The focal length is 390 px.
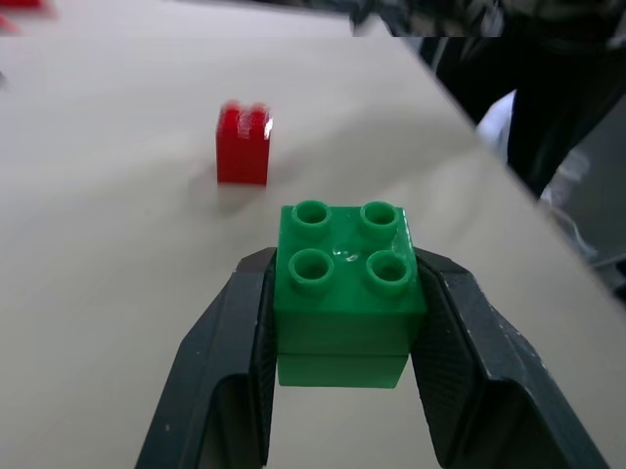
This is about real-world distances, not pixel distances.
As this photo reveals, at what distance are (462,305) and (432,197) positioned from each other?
0.206 m

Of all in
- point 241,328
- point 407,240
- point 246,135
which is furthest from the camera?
point 246,135

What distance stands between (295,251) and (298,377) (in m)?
0.033

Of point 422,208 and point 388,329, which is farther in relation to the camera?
point 422,208

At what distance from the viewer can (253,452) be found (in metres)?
0.068

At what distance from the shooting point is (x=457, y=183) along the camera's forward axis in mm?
282

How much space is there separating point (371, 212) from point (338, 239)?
1.1 cm

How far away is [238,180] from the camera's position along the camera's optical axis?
0.819ft

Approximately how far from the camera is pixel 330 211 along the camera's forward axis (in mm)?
92

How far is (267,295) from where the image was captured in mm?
77

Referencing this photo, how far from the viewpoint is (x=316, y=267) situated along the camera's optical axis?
0.276 ft

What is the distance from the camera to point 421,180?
27.9 centimetres

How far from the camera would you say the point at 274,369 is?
0.076m

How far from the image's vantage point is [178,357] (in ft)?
0.208

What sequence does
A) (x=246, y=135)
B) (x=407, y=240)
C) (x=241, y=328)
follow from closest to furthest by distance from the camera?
(x=241, y=328), (x=407, y=240), (x=246, y=135)

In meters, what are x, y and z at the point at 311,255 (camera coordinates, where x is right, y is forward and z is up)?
(0.000, 0.083, -0.004)

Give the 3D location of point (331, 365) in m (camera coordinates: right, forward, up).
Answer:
(0.004, 0.093, -0.031)

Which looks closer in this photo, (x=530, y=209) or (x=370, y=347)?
(x=370, y=347)

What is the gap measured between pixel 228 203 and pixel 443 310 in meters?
0.183

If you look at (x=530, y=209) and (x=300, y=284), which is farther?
(x=530, y=209)

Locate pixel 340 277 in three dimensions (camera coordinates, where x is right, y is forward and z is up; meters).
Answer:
(0.006, 0.083, -0.009)

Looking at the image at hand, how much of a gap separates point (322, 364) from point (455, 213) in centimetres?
19.1

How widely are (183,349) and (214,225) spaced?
0.161m
